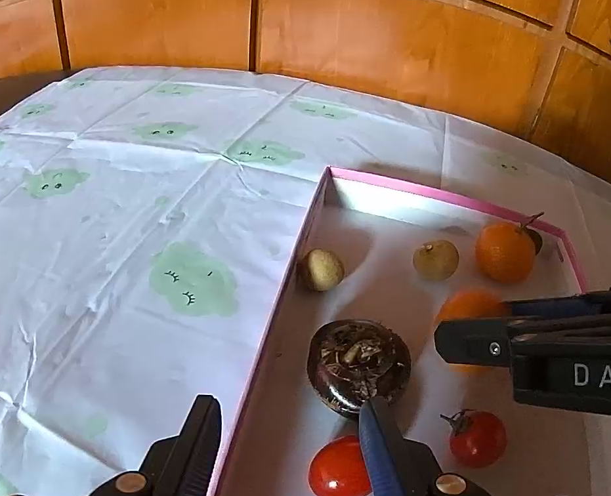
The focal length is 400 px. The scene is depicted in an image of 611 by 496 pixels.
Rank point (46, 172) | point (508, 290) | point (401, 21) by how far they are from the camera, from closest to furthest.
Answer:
point (508, 290), point (46, 172), point (401, 21)

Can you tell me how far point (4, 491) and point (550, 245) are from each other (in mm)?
375

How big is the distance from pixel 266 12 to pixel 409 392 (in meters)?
0.500

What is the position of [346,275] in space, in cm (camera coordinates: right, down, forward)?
(2.4, 1.6, 24.1)

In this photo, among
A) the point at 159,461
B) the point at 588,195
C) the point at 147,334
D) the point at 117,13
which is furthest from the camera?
the point at 117,13

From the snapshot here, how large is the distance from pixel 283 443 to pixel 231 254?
126 mm

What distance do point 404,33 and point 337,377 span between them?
1.479 feet

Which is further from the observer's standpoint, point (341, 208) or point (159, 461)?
point (341, 208)

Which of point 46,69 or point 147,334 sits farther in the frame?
point 46,69

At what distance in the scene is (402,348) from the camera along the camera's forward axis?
175mm

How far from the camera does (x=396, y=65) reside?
1.580 ft

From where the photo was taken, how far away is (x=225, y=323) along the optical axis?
210mm

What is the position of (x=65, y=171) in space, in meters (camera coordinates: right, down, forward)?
(-0.216, -0.076, 0.317)

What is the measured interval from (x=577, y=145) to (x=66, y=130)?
0.638 meters

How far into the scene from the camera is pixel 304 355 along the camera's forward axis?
0.642 feet

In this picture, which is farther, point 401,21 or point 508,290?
point 401,21

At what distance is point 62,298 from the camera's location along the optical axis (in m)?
0.211

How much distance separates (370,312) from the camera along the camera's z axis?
0.725 ft

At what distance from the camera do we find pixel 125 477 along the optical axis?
0.069 metres

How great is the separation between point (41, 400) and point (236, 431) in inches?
4.32

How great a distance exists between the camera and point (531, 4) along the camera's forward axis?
1.208 feet

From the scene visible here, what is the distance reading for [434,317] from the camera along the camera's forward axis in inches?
8.78

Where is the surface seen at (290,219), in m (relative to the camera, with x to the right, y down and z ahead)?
(-0.010, -0.020, 0.280)
